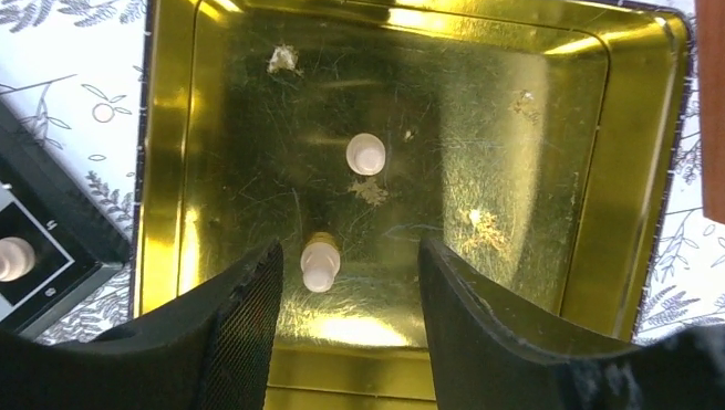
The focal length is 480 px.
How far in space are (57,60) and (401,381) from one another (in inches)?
7.92

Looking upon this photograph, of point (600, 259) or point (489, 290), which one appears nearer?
point (489, 290)

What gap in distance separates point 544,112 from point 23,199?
0.694ft

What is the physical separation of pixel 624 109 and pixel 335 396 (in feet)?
0.561

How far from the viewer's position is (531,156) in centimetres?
20.3

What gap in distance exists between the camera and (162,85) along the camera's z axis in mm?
151

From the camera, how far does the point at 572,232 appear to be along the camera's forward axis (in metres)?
0.210

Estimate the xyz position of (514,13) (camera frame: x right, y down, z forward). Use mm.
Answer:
(55, -70, 173)

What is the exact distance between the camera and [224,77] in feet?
0.622

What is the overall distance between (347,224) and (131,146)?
96 millimetres

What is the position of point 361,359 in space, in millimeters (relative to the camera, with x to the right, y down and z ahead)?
(-1, 70, 218)

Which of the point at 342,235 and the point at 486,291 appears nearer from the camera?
the point at 486,291

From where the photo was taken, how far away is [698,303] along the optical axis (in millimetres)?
225

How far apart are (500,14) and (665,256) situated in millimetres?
135

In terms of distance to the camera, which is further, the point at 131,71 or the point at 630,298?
the point at 131,71

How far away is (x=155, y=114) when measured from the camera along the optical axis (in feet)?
0.484

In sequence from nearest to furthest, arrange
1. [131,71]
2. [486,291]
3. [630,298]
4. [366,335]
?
[486,291] → [630,298] → [131,71] → [366,335]

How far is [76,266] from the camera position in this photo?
0.619 ft

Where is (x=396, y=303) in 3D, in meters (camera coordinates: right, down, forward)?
(0.015, 0.043, 0.213)

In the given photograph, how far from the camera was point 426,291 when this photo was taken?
0.433ft

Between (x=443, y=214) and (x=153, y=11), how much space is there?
0.436 feet

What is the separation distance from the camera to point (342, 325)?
0.214 m

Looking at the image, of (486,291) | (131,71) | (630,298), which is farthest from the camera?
(131,71)
